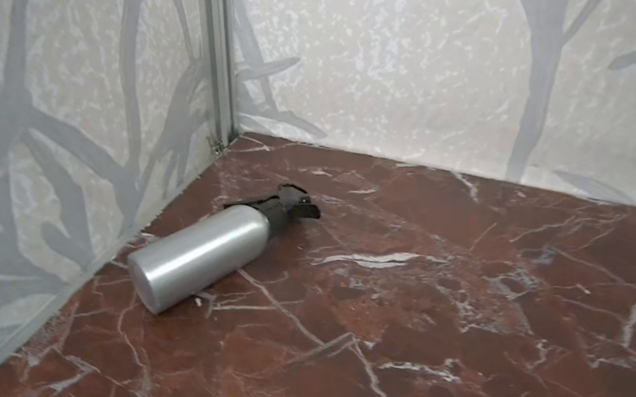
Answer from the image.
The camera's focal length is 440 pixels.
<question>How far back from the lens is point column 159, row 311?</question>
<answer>Depth: 0.323 m.</answer>
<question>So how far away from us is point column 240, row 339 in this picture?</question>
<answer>About 0.322 m from the camera.</answer>
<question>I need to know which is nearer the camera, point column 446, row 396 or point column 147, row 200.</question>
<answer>Closer: point column 446, row 396</answer>
